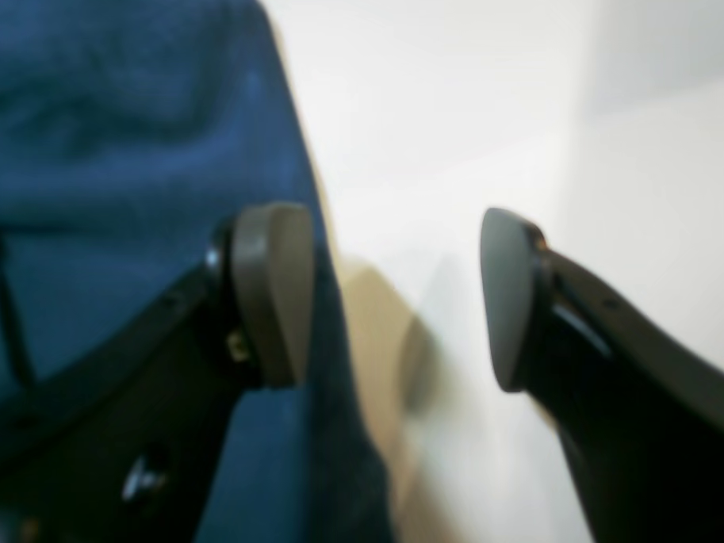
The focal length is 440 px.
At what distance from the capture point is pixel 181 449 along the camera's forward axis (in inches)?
2.95

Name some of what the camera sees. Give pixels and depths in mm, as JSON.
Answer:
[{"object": "t-shirt", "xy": [84, 143], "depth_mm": 141}]

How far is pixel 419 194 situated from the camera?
0.442ft

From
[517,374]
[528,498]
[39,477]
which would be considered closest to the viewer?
[39,477]

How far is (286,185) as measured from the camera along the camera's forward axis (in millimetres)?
137

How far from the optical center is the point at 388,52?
0.140m

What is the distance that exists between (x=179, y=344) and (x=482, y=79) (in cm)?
11.9

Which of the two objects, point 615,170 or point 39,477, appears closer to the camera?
point 39,477

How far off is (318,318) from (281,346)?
0.136ft

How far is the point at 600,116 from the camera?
5.25 inches

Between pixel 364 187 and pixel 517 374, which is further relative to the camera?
pixel 364 187

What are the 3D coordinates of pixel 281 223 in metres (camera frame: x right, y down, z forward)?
(-0.016, -0.010, 0.091)

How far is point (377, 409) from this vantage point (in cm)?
12.9

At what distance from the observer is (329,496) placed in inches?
4.96

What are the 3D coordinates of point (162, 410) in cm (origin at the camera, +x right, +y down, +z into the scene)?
(-3.1, 2.2, 7.0)

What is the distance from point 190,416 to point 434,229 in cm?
8.5

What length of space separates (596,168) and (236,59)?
120 mm

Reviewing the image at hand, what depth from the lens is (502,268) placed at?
96 millimetres
